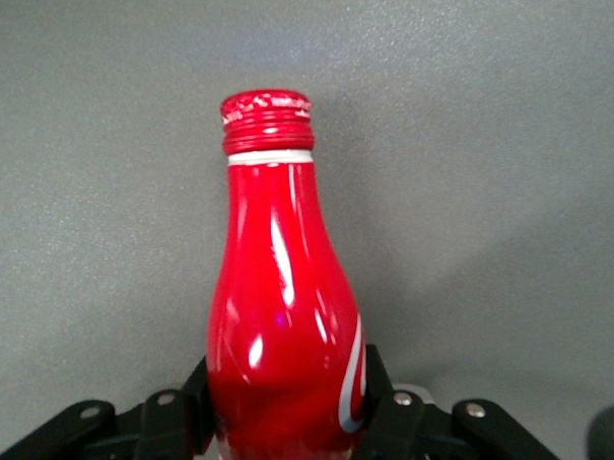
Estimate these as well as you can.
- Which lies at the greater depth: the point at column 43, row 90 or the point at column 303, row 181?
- the point at column 43, row 90
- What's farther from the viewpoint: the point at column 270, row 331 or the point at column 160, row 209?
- the point at column 160, row 209
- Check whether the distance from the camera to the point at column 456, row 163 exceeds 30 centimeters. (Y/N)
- N
